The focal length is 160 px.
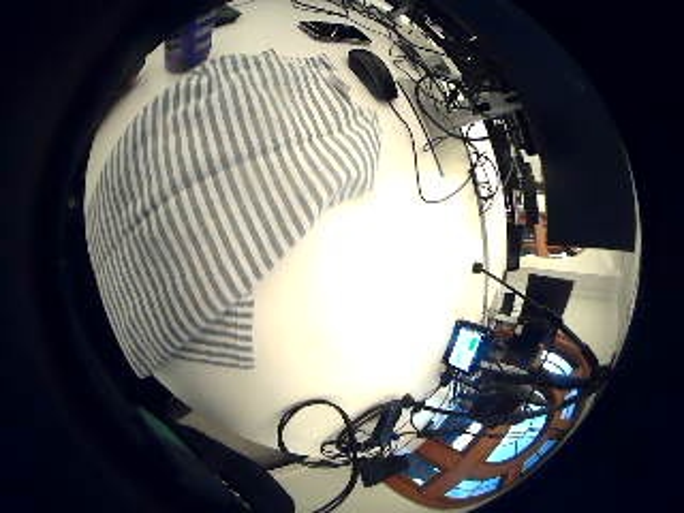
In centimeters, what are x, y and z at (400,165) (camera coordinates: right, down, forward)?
(7.7, -11.7, 21.0)

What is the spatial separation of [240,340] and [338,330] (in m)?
0.11

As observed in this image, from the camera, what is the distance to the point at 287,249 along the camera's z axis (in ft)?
0.44

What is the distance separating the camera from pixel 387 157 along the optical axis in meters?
0.20

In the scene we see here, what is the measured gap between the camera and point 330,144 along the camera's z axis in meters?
0.14

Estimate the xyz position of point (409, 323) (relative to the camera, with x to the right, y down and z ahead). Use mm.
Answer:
(101, 125, 238)

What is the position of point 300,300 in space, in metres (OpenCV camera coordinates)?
(-0.045, 0.051, 0.148)

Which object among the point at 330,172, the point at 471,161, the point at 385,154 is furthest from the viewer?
the point at 471,161

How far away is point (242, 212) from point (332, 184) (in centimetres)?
8.3

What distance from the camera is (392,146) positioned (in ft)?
0.66

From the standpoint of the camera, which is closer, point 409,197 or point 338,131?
point 338,131

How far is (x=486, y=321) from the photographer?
472 millimetres

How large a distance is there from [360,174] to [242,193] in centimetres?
11.7

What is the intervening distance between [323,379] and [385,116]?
37.2 centimetres

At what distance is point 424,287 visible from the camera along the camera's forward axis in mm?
250

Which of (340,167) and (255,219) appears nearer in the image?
(255,219)

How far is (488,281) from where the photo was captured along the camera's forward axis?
44.8cm

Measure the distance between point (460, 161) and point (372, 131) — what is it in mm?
291

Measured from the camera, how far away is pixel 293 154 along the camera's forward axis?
0.12 m

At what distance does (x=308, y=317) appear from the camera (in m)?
0.15

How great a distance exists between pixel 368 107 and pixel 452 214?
0.828 feet

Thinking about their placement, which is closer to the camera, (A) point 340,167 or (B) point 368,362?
(A) point 340,167

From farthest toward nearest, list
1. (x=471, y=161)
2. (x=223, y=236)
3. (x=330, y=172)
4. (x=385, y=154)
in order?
(x=471, y=161), (x=385, y=154), (x=330, y=172), (x=223, y=236)
